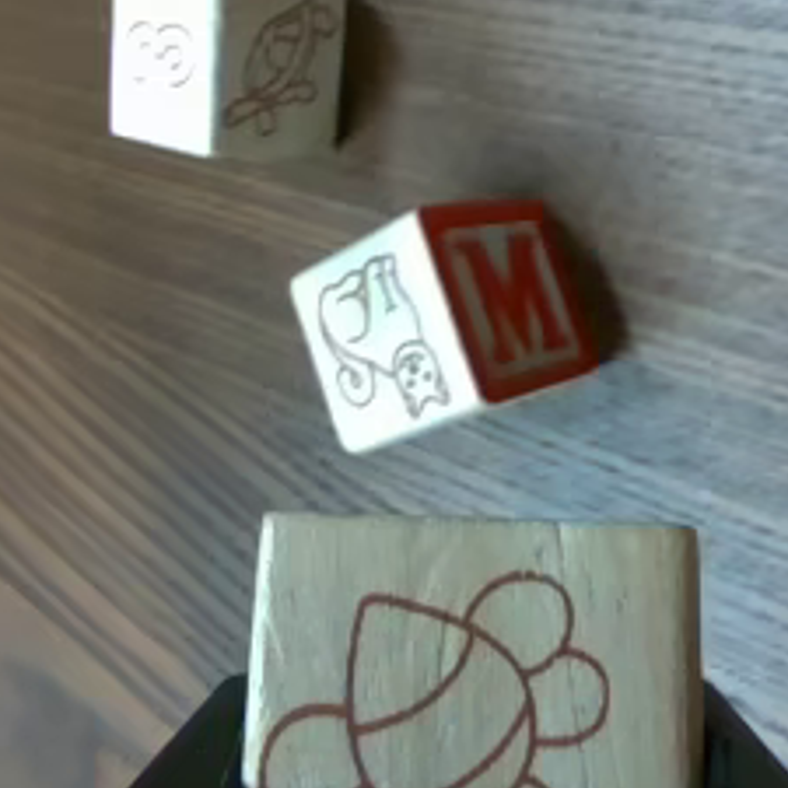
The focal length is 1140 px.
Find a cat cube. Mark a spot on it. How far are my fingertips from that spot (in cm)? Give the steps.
Where the fingertips would meet: pixel (473, 733), depth ≈ 9.5 cm
Cat cube: pixel (225, 36), depth ≈ 18.3 cm
Ahead = object depth − fingertip depth = 18.3 − 9.5 = 8.8 cm
Right of the fingertips ≈ -4.0 cm
Down from the fingertips ≈ -8.0 cm
Distance = √(ahead² + right² + down²) = √(8.8² + (-4.0)² + (-8.0)²) = 12.5 cm
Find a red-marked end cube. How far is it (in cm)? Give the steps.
Position in the image: (499, 260)
Edge pixels: (480, 201), (542, 387)
Apparent size = √((542 − 480)² + (387 − 201)²) = 196 px
Real size ≈ 2.9 cm
Depth = focal length × real size ÷ apparent size = 1140 × 2.9 ÷ 196 = 16.9 cm
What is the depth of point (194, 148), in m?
0.189
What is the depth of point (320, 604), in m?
0.081
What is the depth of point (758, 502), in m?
0.165
